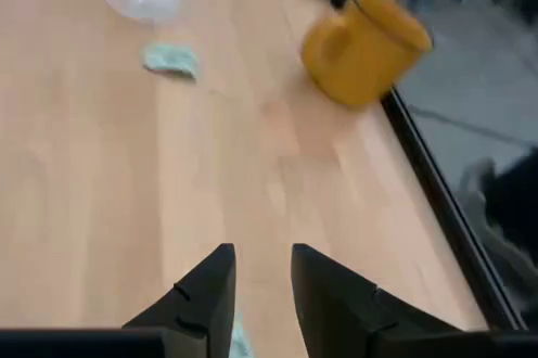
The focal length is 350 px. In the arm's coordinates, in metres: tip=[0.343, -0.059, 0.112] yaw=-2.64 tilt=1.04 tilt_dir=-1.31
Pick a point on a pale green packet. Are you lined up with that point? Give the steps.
Pale green packet: at (166, 58)
Spot straight below the gripper: (166, 346)
Error right in the image: about -0.031 m
Error up in the image: about 0.255 m
Image right, in the arm's axes = (cos(yaw), sin(yaw)) = (cos(-2.64), sin(-2.64)) = (-0.877, -0.481)
Image up, in the arm's axes = (-sin(yaw), cos(yaw)) = (0.481, -0.877)
Move = error right * image right + error up * image up = -0.031 * (-0.877, -0.481) + 0.255 * (0.481, -0.877) = (0.150, -0.209) m
Goal = tip + move = (0.343, -0.059) + (0.150, -0.209) = (0.493, -0.268) m
Length of the move = sqrt(0.150^2 + (-0.209)^2) = 0.257 m
Lined up (within 0.02 m)? 0.257 >= 0.02, so no
